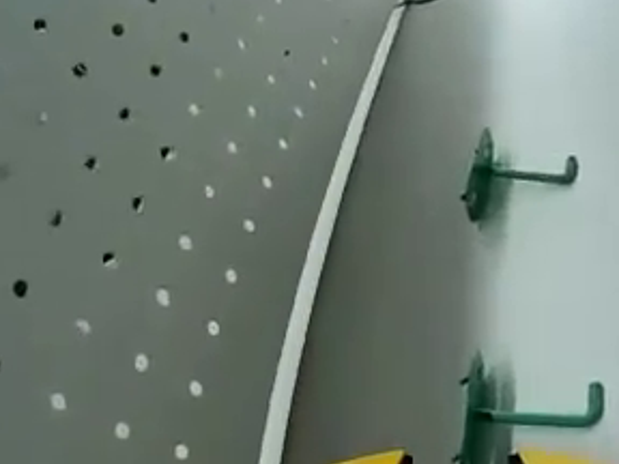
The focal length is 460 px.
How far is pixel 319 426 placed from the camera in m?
0.181

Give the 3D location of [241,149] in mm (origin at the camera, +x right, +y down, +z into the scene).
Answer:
(-33, -38, 212)

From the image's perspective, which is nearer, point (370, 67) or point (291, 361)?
point (291, 361)

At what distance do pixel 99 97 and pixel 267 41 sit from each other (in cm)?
11.0

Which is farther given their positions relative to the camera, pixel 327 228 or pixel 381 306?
pixel 327 228

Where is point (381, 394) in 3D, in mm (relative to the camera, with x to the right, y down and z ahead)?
(26, 63, 169)

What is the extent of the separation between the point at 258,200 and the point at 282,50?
0.092 metres

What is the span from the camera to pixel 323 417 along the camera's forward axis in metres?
0.182

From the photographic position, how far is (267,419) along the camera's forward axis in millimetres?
189

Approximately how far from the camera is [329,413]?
18.1 cm

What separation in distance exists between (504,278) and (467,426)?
62 mm

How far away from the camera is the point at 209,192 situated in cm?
19.6

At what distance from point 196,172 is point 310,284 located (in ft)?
0.263

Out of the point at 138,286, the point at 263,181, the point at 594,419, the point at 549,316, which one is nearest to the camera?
the point at 594,419

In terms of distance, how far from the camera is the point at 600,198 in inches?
5.90

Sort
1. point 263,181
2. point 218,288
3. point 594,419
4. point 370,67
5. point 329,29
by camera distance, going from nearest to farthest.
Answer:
point 594,419
point 218,288
point 263,181
point 329,29
point 370,67

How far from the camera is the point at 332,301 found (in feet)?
0.714

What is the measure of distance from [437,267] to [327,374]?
0.067m

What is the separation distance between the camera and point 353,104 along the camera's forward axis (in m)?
0.294

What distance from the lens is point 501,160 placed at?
0.196 meters

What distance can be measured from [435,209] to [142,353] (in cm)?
14.2

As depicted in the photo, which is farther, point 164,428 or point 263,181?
point 263,181

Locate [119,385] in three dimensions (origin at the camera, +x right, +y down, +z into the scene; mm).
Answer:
(-70, 51, 144)
